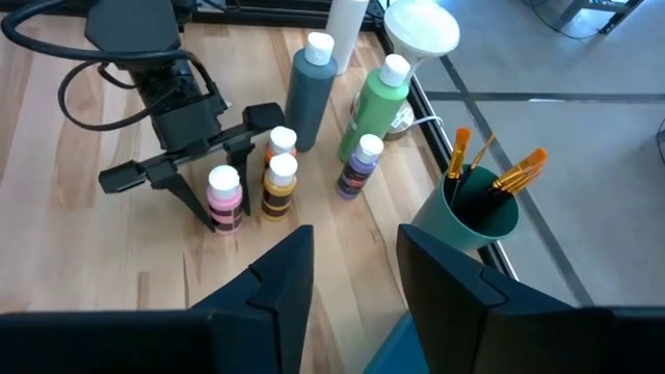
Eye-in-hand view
If the image were mistakenly rotated 180 degrees, which side of centre would the teal cup land on, right or left?

left

If the cap at (319, 41) were exchanged with the teal cup, would the cap at (319, 41) have to travel rightward in the camera's view?

yes

Which of the purple bottle at (364, 160) or the taller green bottle at (384, 92) would a wiper moving upward from the image's bottom border reach sooner?

the purple bottle

